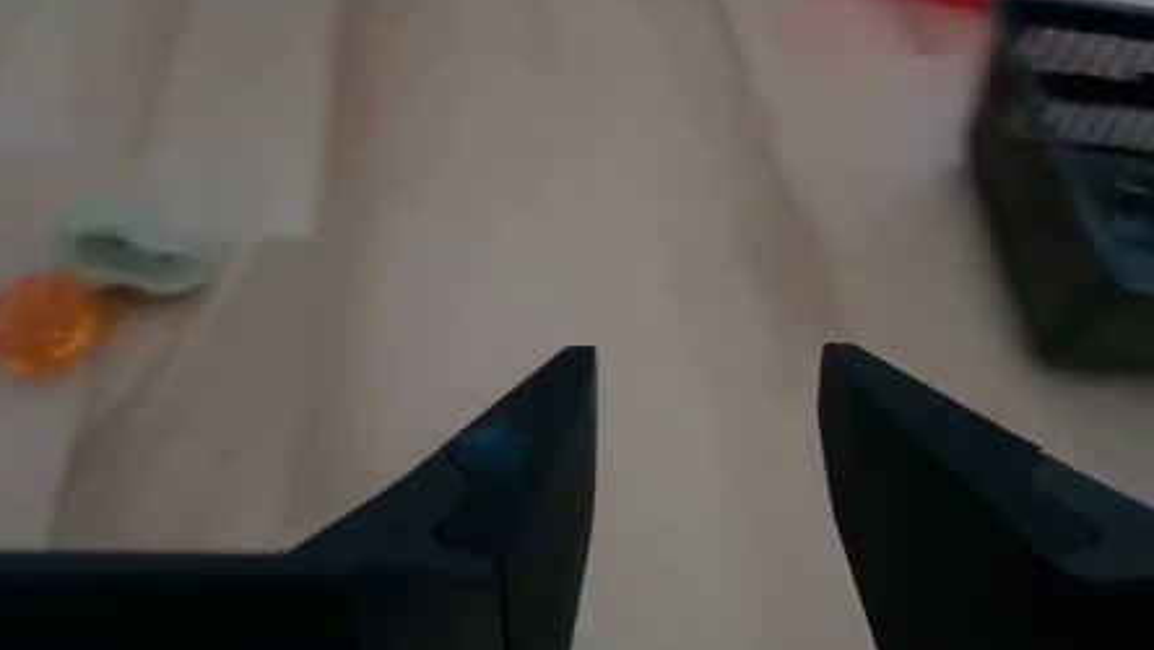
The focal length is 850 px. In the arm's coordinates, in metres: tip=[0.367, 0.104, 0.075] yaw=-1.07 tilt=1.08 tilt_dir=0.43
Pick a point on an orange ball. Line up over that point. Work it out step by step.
Orange ball: pixel (40, 331)
Going straight down, the gripper lands at: (615, 605)
Offset right in the picture ≈ -0.133 m
Offset up in the picture ≈ 0.049 m
Picture right, in the arm's axes = (cos(yaw), sin(yaw)) = (cos(-1.07), sin(-1.07)) = (0.480, -0.877)
Picture up, in the arm's axes = (-sin(yaw), cos(yaw)) = (0.877, 0.480)
Move = offset right × picture right + offset up × picture up = -0.133 × (0.480, -0.877) + 0.049 × (0.877, 0.480) = (-0.021, 0.140) m
New position = tip + move = (0.367, 0.104) + (-0.021, 0.140) = (0.346, 0.244) m
Length of the move = √((-0.021)² + 0.140²) = 0.142 m
Lined up before the move (within 0.02 m)? 0.142 ≥ 0.02, so no
